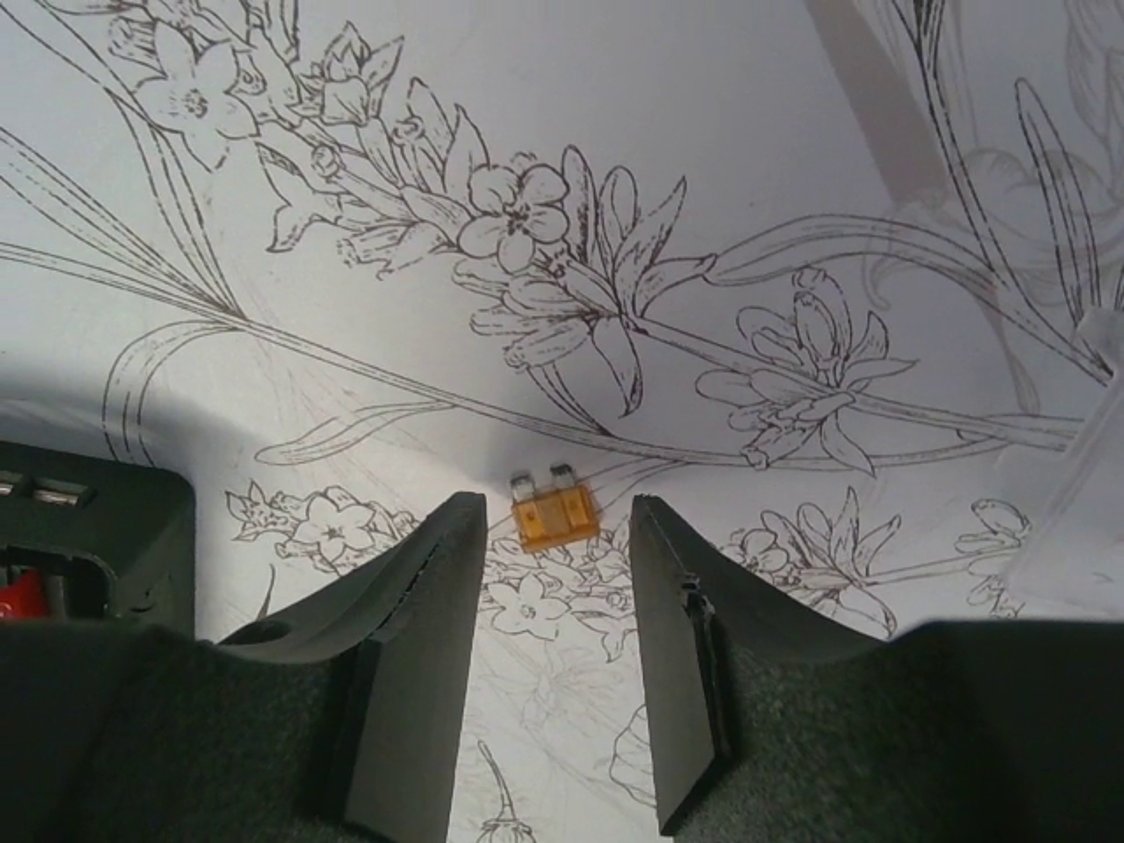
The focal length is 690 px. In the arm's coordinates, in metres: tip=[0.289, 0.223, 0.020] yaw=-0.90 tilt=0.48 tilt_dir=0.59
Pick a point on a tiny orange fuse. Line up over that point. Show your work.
Tiny orange fuse: pixel (555, 517)
Where the gripper would land: (541, 483)
Gap right in the picture ≈ 0.003 m
Gap up in the picture ≈ -0.007 m
Picture right, in the arm's axes = (cos(yaw), sin(yaw)) = (cos(-0.90), sin(-0.90)) = (0.622, -0.783)
Picture up, in the arm's axes = (-sin(yaw), cos(yaw)) = (0.783, 0.622)
Move = gap right * picture right + gap up * picture up = 0.003 * (0.622, -0.783) + (-0.007) * (0.783, 0.622) = (-0.004, -0.007) m
New position = tip + move = (0.289, 0.223) + (-0.004, -0.007) = (0.285, 0.216) m
Distance to move = sqrt((-0.004)^2 + (-0.007)^2) = 0.008 m
Lined up before the move (within 0.02 m)? 0.008 < 0.02, so yes
